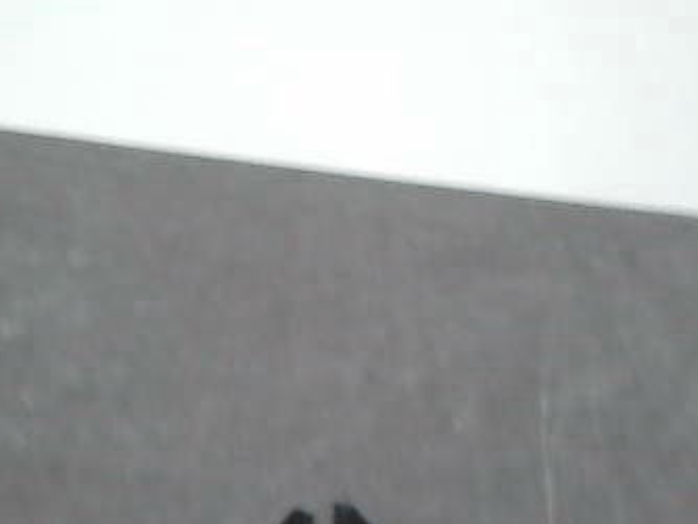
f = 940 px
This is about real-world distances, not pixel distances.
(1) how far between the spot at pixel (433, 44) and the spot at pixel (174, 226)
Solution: They're about 23.7 centimeters apart.
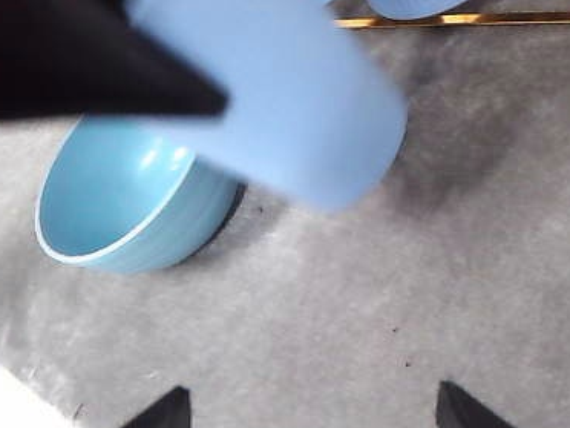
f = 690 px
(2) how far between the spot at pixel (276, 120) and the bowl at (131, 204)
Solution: They're about 23.0 centimeters apart.
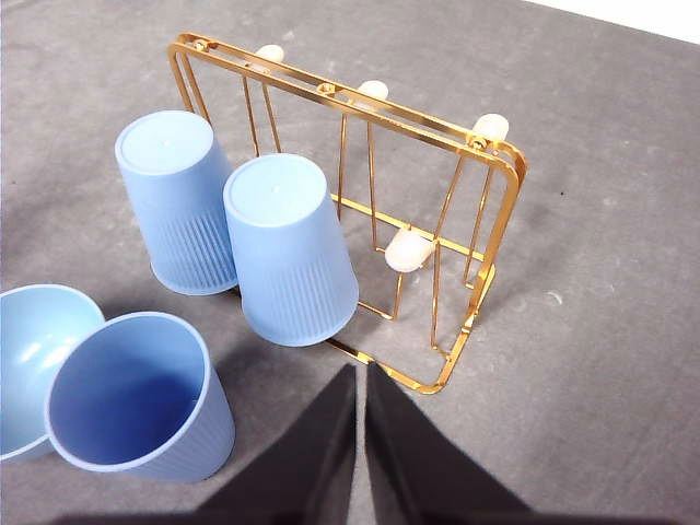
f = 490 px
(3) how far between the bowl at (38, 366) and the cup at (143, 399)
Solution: They're about 10.7 centimeters apart.
